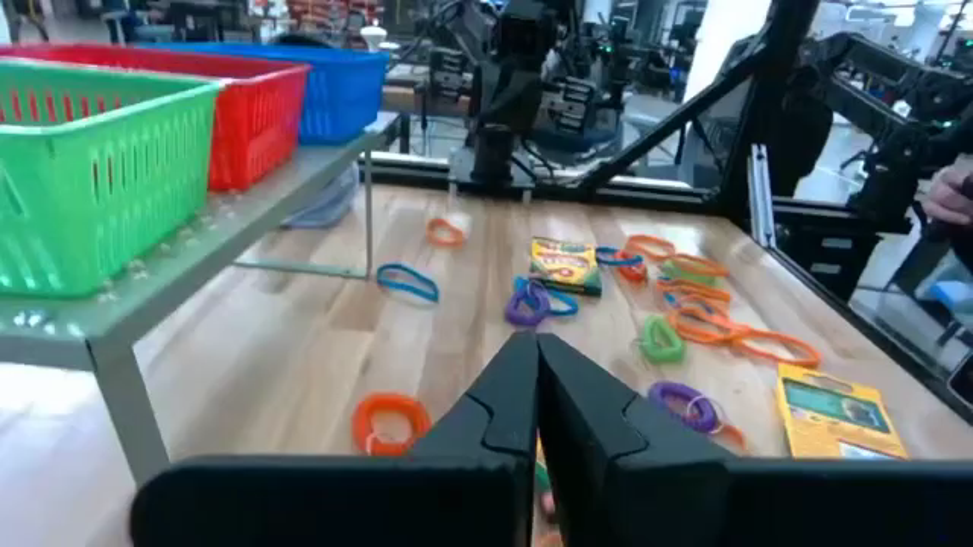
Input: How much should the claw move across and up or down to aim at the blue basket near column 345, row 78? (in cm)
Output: 11.6 cm left / 7.0 cm up.
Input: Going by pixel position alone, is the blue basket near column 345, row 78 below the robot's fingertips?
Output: No.
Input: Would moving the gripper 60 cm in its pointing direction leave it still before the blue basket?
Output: No.
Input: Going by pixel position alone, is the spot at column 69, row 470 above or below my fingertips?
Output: Below.
